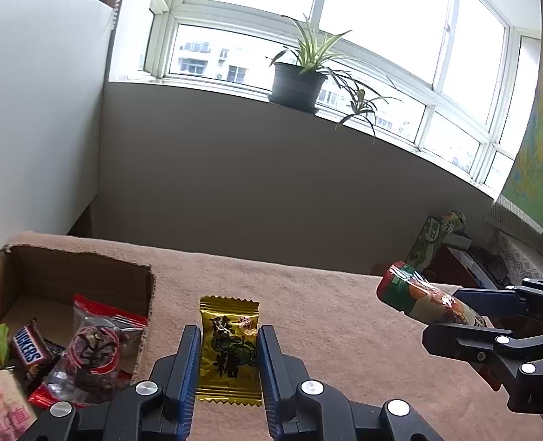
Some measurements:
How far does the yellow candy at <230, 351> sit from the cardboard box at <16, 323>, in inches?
9.2 inches
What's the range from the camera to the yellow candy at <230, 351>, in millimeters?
101 millimeters
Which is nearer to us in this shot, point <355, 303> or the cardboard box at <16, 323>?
the cardboard box at <16, 323>
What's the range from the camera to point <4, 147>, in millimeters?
242 millimeters
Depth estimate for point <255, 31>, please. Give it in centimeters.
120.9 centimeters
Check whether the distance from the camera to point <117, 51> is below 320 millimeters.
no
